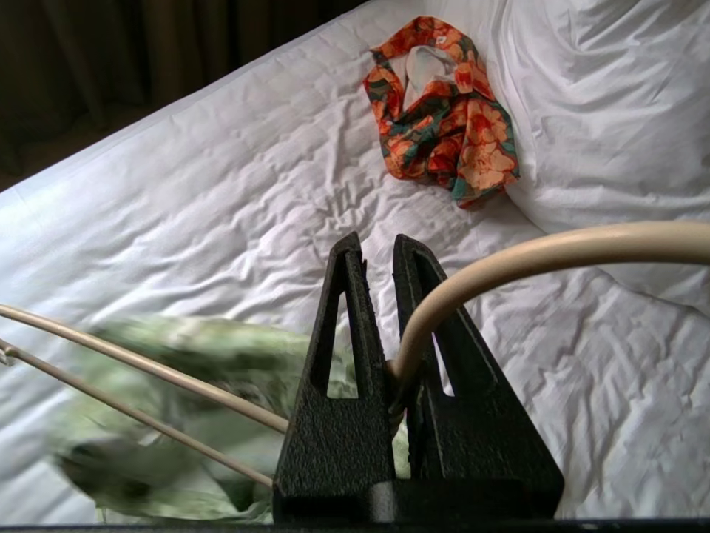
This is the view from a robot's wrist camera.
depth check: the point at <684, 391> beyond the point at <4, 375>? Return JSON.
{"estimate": true}
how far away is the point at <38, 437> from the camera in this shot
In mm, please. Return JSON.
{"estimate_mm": 596}
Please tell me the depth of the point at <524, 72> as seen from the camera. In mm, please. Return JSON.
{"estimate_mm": 856}
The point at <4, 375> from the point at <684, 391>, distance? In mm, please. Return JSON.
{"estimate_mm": 1015}
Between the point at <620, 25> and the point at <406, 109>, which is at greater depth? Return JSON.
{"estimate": "point at <406, 109>"}
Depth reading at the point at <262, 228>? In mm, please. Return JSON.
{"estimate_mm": 804}
